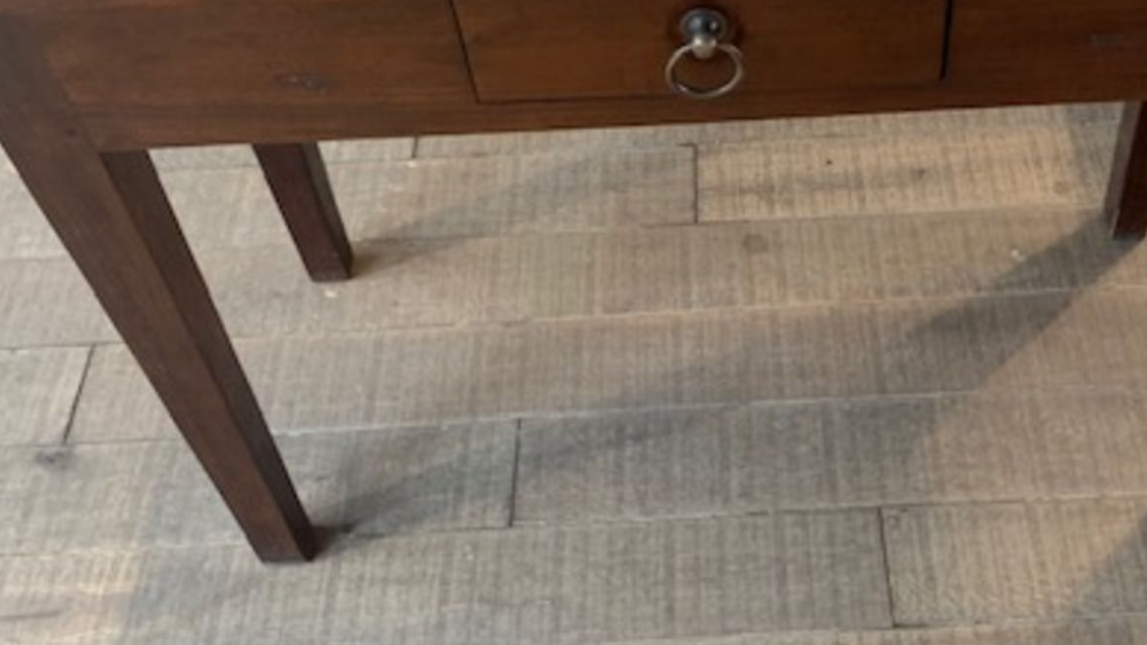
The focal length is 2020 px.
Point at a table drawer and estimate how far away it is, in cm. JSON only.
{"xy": [724, 24], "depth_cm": 140.6}
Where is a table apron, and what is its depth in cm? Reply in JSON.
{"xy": [642, 14], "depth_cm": 140.2}
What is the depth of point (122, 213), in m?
1.526
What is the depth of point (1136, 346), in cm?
209.2
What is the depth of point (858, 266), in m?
2.175
